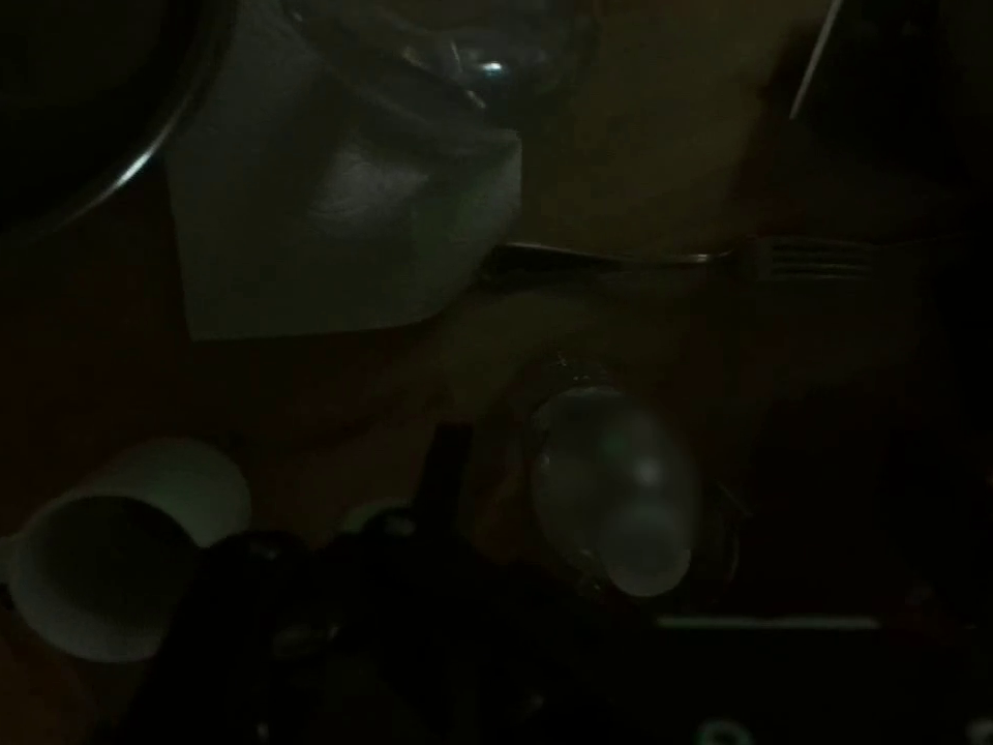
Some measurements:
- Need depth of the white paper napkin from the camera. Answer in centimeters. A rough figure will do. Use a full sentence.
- From where the picture was taken, the white paper napkin is about 38 cm away.
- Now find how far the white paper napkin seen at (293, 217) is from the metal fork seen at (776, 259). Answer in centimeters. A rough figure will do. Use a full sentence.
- A straight line from the metal fork seen at (776, 259) to the white paper napkin seen at (293, 217) would be 26 cm long.
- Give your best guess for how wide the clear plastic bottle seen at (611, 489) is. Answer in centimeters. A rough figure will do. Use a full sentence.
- The real width of the clear plastic bottle seen at (611, 489) is roughly 6 cm.
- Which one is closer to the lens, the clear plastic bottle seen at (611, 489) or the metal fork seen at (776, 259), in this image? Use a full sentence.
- Looking at the clear plastic bottle seen at (611, 489) and the metal fork seen at (776, 259), what sits nearer the lens is the clear plastic bottle.
